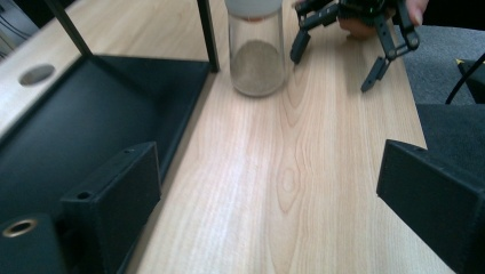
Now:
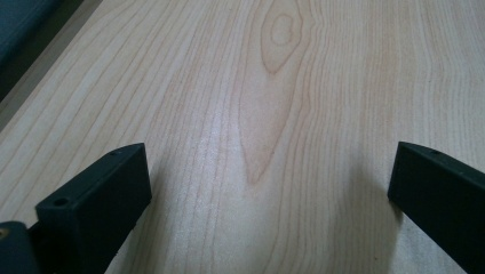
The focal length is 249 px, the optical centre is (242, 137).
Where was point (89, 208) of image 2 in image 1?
on the gripper
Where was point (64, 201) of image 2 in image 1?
on the gripper
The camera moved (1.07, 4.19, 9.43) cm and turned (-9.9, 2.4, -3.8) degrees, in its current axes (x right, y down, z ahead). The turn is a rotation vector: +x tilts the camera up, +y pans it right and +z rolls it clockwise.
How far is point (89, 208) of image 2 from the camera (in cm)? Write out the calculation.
Match in image 1: it moves with the camera, so can't triangulate
Estimated depth ≈ 6.2 cm
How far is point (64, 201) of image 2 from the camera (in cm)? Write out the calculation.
Match in image 1: it moves with the camera, so can't triangulate
Estimated depth ≈ 6.0 cm
